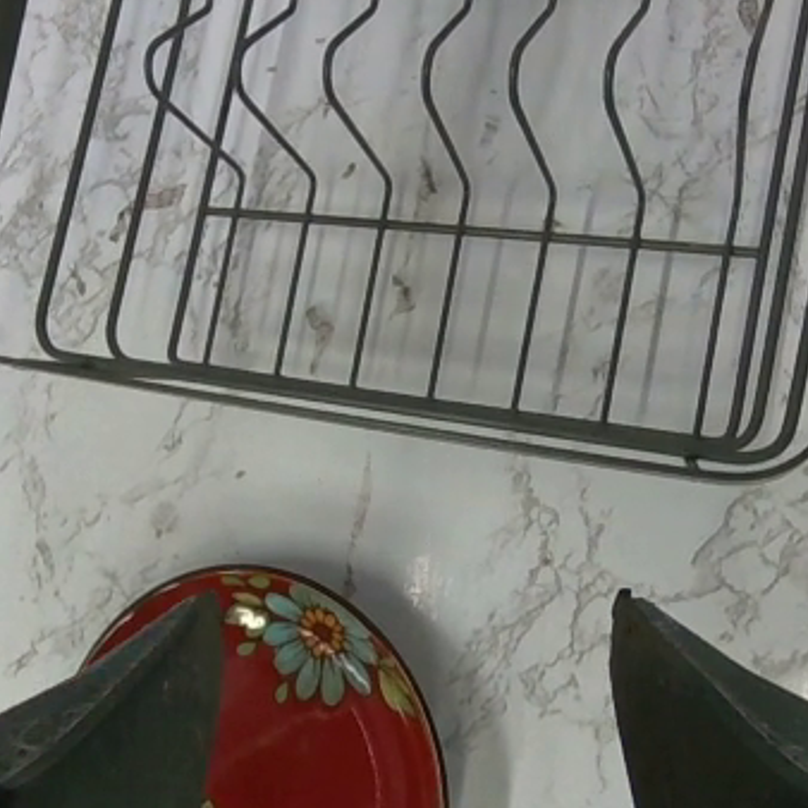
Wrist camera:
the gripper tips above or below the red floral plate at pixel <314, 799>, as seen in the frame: Above.
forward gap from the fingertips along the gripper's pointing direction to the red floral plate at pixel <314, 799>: 49 mm.
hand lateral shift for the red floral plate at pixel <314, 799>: 37 mm to the left.
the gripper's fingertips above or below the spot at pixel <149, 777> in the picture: Above.
